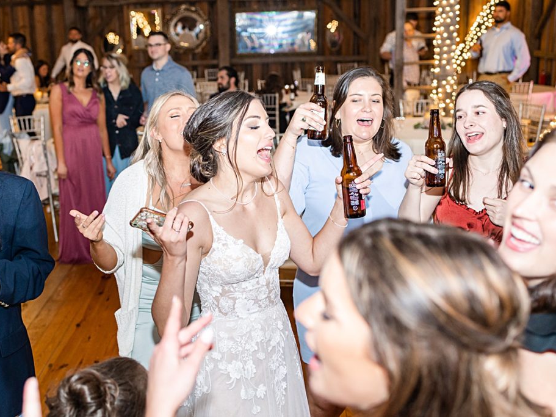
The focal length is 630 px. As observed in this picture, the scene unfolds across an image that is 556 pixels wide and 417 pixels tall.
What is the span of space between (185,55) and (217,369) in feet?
34.0

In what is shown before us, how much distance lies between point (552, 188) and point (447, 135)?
14.0ft

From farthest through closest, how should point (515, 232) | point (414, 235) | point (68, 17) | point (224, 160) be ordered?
point (68, 17) > point (224, 160) > point (515, 232) > point (414, 235)

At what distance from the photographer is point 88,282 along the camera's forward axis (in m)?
4.63

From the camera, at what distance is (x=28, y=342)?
6.60ft

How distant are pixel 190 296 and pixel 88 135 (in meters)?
3.43

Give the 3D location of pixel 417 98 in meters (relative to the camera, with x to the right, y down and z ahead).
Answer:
(1.74, -1.37, 7.92)

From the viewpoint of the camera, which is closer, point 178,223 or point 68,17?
point 178,223

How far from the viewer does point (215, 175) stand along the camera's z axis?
2.08 m

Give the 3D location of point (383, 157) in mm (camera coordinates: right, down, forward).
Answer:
(424, -204, 2549)

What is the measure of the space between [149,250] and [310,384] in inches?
63.3

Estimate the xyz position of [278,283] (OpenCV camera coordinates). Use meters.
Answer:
(0.00, 0.25, 2.12)

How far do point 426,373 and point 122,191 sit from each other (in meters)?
1.88

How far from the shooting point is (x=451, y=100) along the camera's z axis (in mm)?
6527

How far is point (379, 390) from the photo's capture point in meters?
0.86

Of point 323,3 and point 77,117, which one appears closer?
point 77,117

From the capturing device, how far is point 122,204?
2.48 meters

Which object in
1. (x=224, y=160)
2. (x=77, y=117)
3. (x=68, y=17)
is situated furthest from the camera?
(x=68, y=17)

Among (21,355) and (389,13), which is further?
(389,13)

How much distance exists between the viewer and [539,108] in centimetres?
632

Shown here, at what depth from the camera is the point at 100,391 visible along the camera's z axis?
107 cm

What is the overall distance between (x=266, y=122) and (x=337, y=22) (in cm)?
1002

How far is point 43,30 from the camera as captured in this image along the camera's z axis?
11.6m
